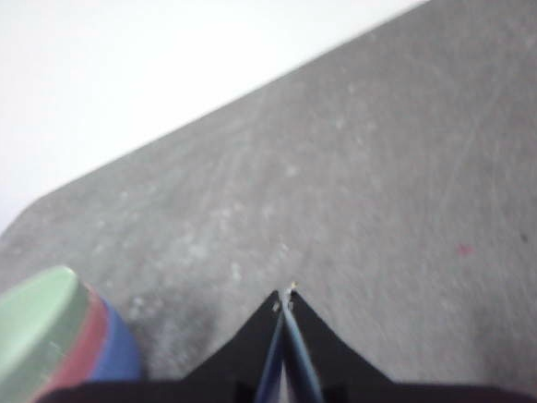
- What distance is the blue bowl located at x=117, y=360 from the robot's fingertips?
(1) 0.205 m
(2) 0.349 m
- (1)
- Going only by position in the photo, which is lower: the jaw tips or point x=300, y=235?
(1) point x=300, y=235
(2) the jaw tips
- (2)
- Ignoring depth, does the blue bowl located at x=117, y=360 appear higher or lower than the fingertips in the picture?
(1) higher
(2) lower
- (2)
